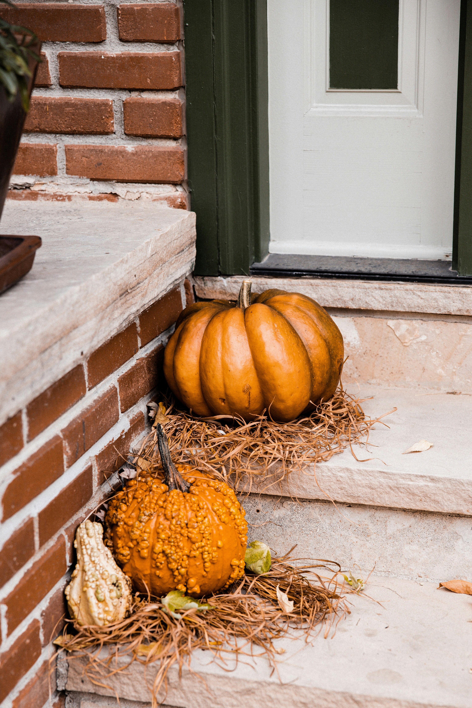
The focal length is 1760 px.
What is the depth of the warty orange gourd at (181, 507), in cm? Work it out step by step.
Endpoints: (158, 424), (158, 595)
Physical size ≈ 24.2 cm
Size in the image = 595 − 424 = 171 px
Distance from the camera = focal length × physical size ÷ size in the image = 1760 × 24.2 ÷ 171 = 249.1 cm
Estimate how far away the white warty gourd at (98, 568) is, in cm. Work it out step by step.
Endpoints: (98, 522), (98, 625)
Physical size ≈ 14.4 cm
Size in the image = 625 − 522 = 103 px
Distance from the camera = focal length × physical size ÷ size in the image = 1760 × 14.4 ÷ 103 = 246.1 cm
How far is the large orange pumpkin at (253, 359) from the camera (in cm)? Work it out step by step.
Endpoints: (164, 353), (343, 352)
Physical size ≈ 27.1 cm
Size in the image = √((343 − 164)² + (353 − 352)²) = 179 px
Distance from the camera = focal length × physical size ÷ size in the image = 1760 × 27.1 ÷ 179 = 266.5 cm
